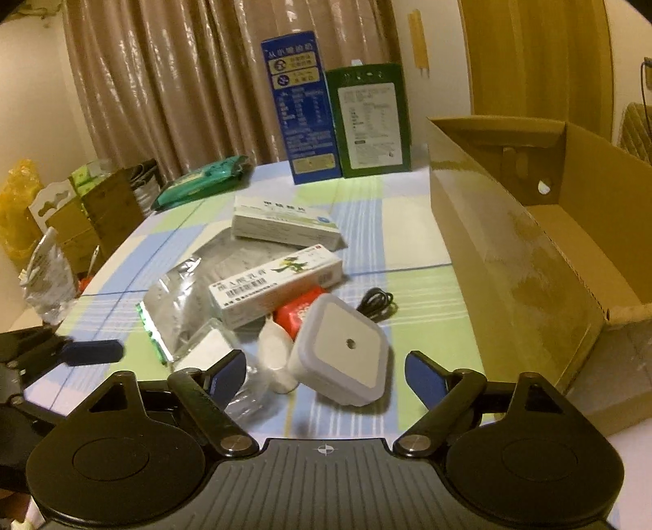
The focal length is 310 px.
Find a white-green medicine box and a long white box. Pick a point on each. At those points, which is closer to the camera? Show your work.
White-green medicine box: at (277, 285), depth ≈ 26.1 cm
Long white box: at (285, 224), depth ≈ 31.2 cm
Depths: 26.1 < 31.2
Closer to the camera: white-green medicine box
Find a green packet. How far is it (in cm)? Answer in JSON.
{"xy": [200, 179], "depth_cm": 56.3}
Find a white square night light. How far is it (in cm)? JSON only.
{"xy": [346, 347], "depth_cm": 18.9}
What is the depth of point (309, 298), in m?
0.267
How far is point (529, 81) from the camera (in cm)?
47.0
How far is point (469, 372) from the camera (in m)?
0.090
